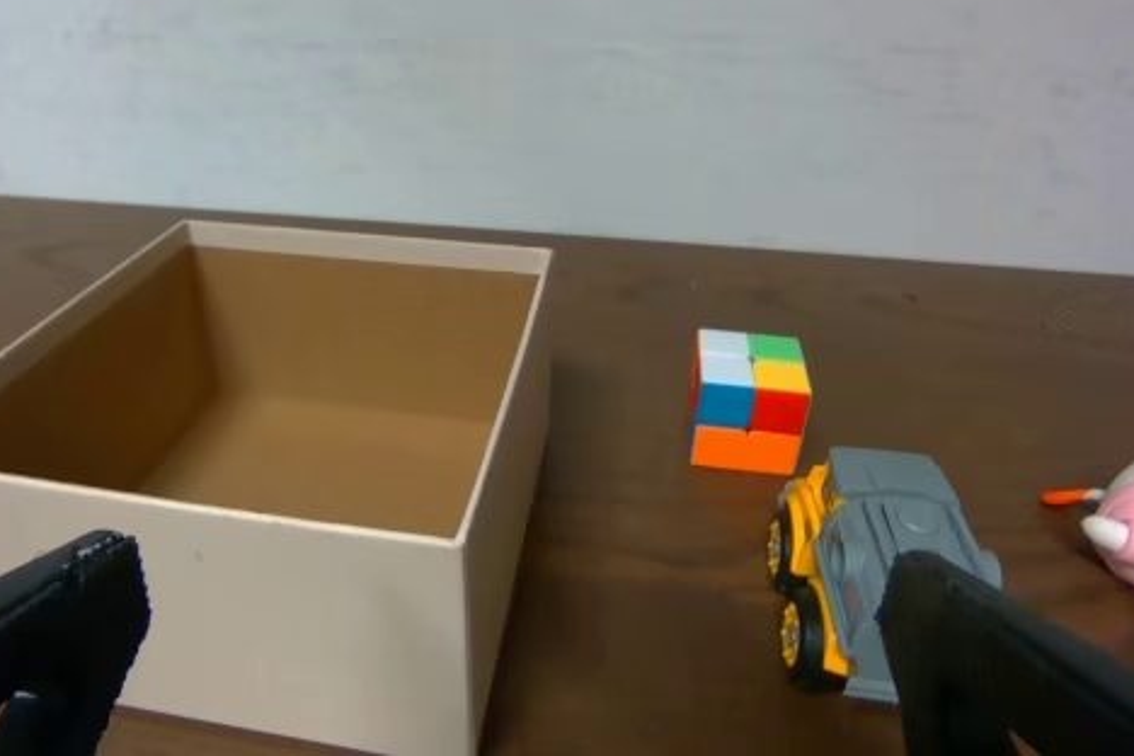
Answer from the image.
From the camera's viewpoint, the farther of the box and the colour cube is the box.
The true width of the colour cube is two inches.
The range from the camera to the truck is ten inches.
